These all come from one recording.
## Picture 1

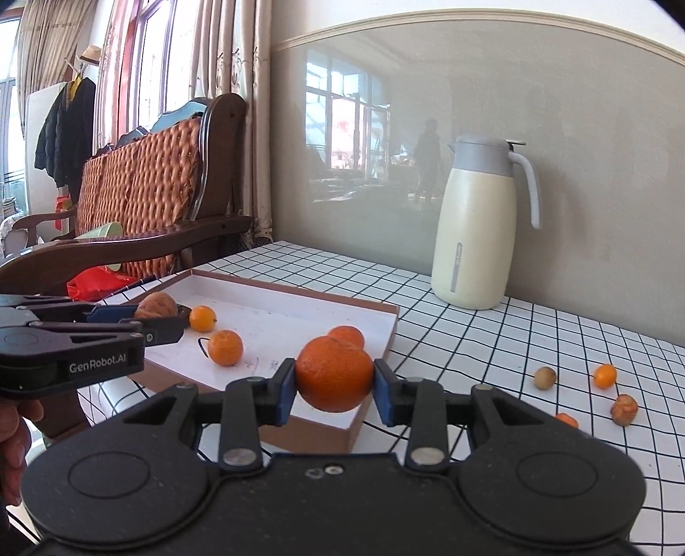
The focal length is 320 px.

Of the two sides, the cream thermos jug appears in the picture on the right.
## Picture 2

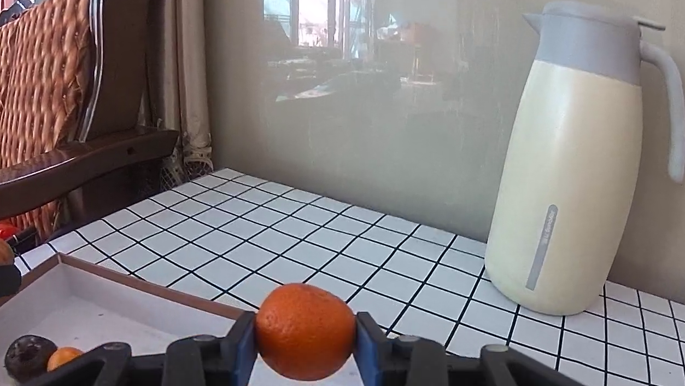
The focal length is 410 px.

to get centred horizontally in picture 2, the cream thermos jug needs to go left.
